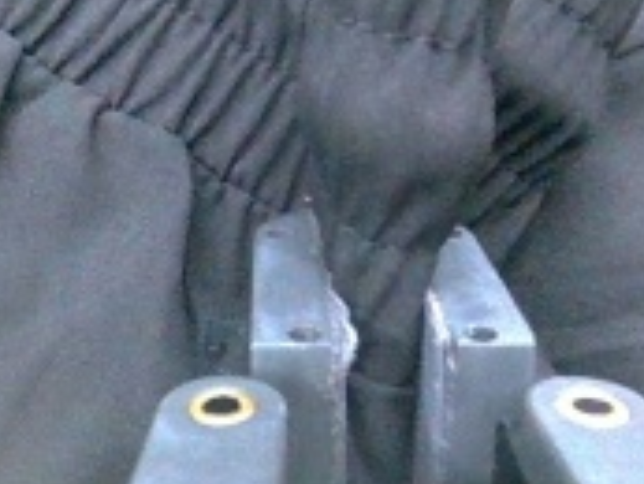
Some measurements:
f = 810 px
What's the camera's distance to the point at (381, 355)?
Relative to the camera, the point at (381, 355) sits at a depth of 9.3 centimeters.
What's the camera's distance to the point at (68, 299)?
Relative to the camera, the point at (68, 299) sits at a depth of 10.7 centimeters.
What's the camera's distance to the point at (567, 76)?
Relative to the camera, the point at (567, 76) sits at a depth of 10.3 centimeters.
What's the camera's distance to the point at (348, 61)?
Relative to the camera, the point at (348, 61) sits at a depth of 9.0 centimeters.
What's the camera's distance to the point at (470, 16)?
Relative to the camera, the point at (470, 16) sits at a depth of 8.9 centimeters.
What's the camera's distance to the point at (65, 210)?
Relative to the camera, the point at (65, 210) sits at a depth of 11.7 centimeters.
